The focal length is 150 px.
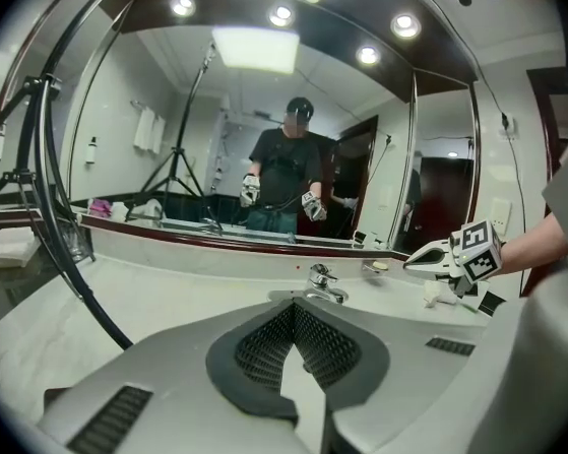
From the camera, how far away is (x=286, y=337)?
0.320 feet

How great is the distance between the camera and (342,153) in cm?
176.4

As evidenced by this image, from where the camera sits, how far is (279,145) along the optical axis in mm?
1005

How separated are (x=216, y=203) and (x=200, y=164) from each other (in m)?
0.730

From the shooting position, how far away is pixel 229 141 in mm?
1986

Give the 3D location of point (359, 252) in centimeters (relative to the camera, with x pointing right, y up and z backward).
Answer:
(29.7, -10.3, -56.7)

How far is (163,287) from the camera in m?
0.343

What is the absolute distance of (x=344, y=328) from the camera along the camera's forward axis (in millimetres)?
68

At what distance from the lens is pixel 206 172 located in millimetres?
1634

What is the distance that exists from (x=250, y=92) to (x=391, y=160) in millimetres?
1666

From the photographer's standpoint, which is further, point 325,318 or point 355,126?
point 355,126

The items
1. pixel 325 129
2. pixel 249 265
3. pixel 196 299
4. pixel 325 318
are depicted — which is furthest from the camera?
pixel 325 129

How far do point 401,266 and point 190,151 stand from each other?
82.65 inches

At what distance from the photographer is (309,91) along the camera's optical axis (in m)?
1.286

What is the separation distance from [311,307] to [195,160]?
192.5 cm

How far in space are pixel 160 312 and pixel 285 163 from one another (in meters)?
1.045

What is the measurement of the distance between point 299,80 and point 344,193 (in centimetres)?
137.0

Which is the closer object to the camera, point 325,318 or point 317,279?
point 325,318

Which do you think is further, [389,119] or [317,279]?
[389,119]

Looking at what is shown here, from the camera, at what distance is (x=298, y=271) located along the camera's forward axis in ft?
1.707

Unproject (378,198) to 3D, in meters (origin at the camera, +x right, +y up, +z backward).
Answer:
(0.742, 0.222, -1.073)

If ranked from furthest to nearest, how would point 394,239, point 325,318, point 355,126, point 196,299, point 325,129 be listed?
1. point 325,129
2. point 355,126
3. point 394,239
4. point 196,299
5. point 325,318

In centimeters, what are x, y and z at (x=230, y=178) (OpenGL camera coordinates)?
(-80.1, 71.7, -215.2)
